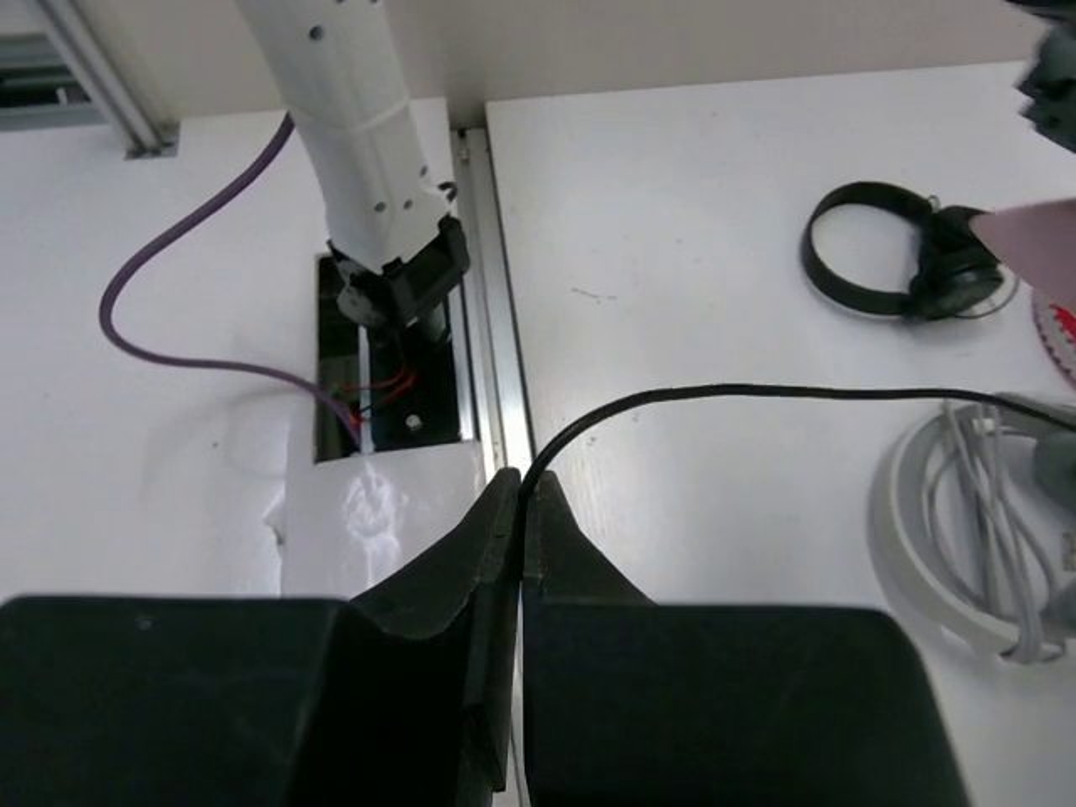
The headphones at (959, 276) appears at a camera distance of 53.0 centimeters.
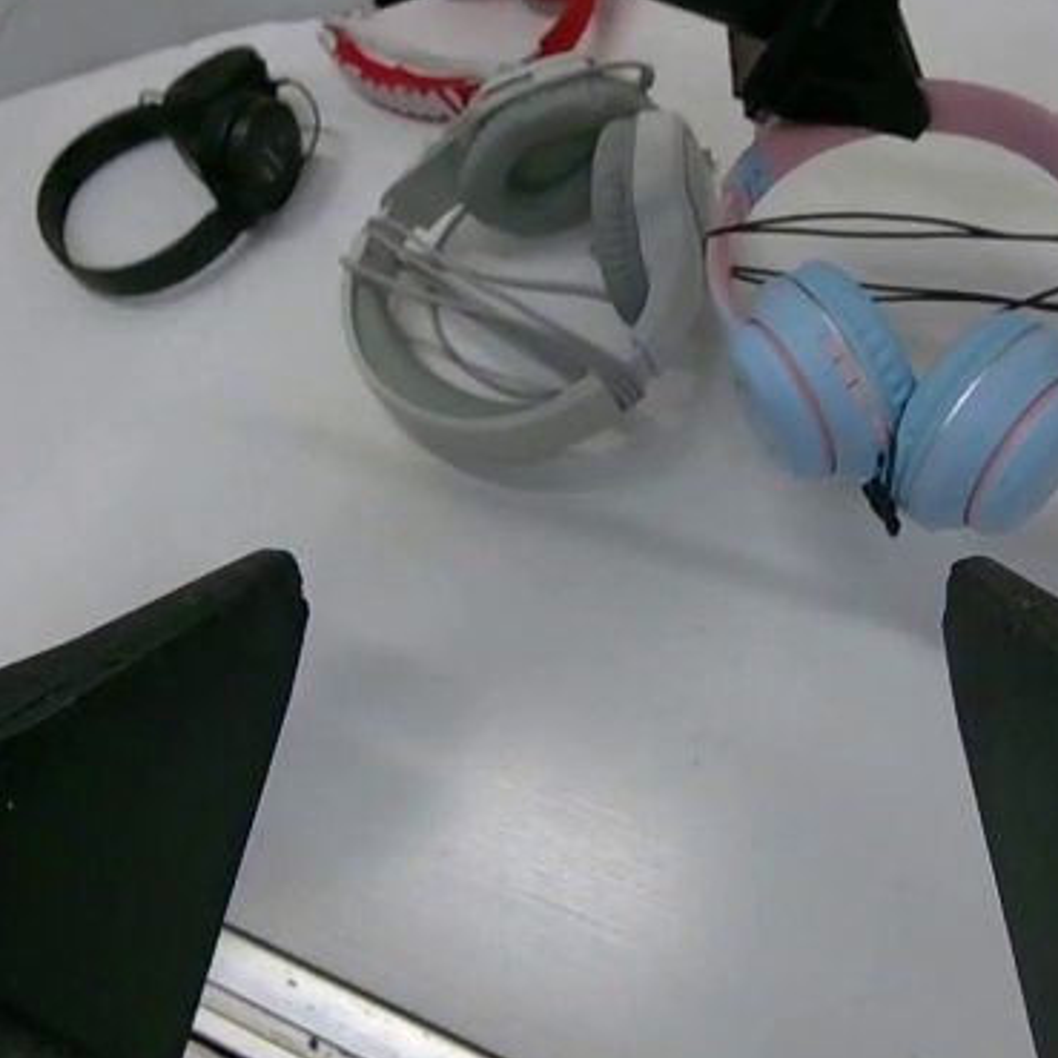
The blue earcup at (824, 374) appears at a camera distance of 41.7 centimeters.
